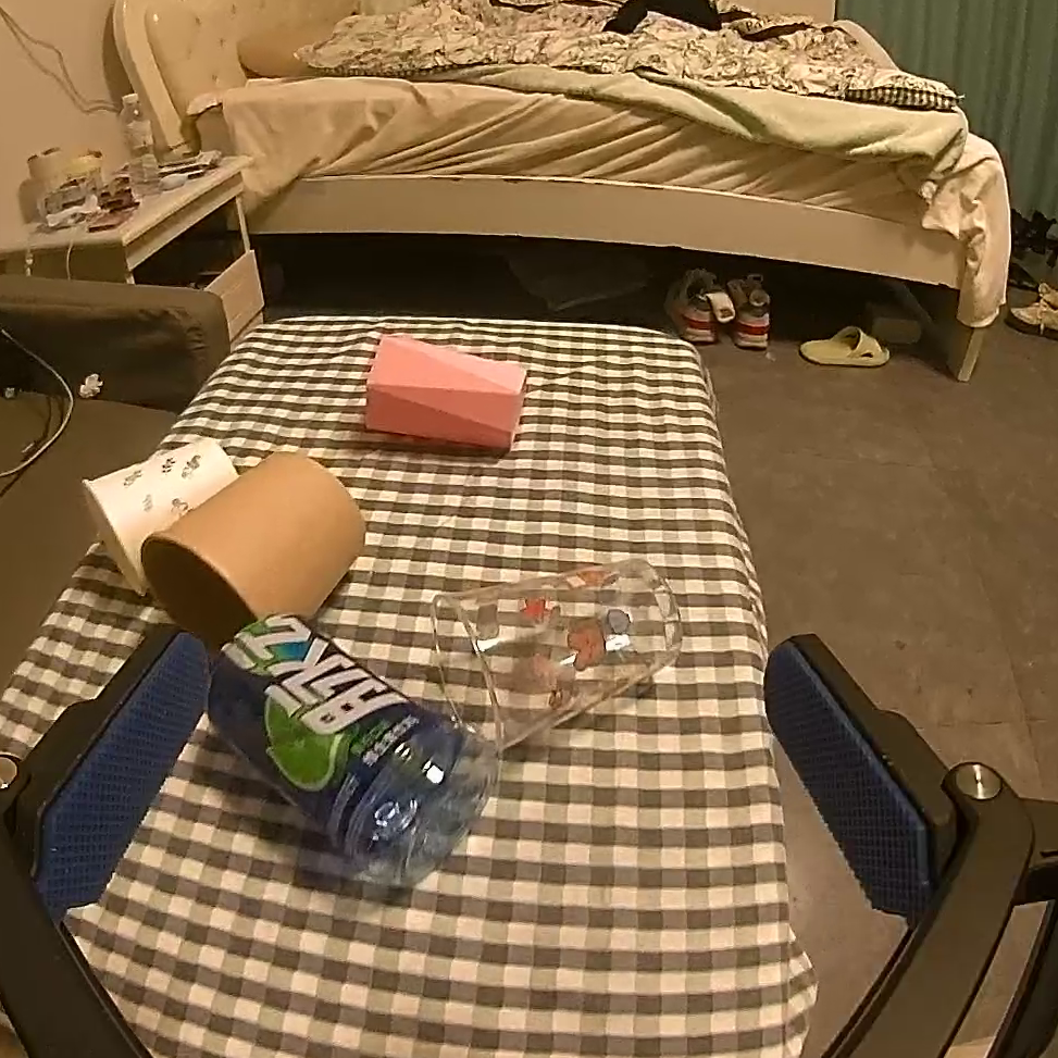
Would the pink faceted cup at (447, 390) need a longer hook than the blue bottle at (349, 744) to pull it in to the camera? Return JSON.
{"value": "yes"}
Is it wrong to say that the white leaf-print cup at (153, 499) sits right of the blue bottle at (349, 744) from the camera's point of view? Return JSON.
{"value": "yes"}
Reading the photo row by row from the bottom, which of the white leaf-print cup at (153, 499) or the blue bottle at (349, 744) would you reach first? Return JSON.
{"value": "the blue bottle"}
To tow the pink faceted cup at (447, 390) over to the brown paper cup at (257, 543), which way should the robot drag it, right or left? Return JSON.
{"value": "left"}
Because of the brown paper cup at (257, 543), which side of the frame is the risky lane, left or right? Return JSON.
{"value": "left"}
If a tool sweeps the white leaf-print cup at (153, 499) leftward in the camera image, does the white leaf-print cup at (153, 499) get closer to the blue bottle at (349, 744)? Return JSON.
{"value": "no"}
